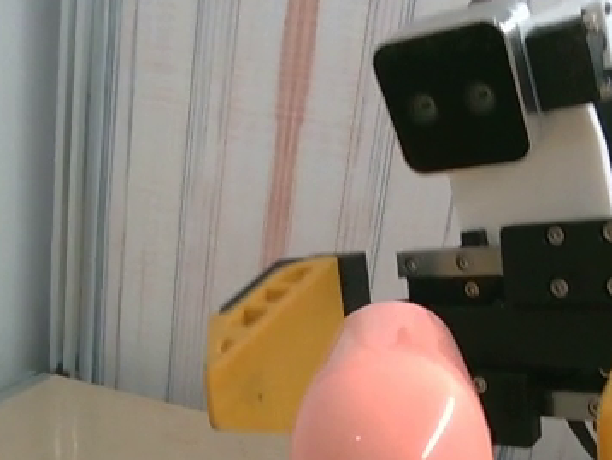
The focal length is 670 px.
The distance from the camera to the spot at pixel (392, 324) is 7.8cm.
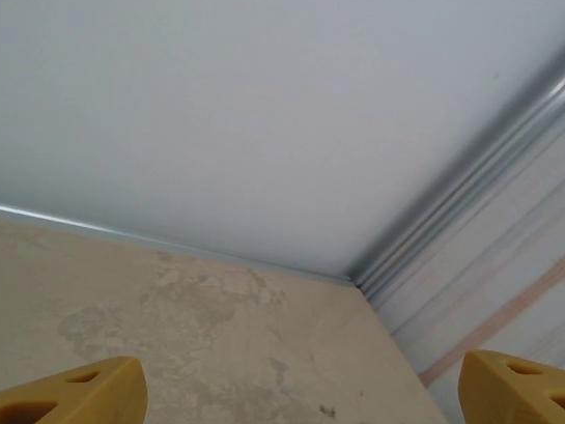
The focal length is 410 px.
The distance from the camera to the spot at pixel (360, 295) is 91.8cm.
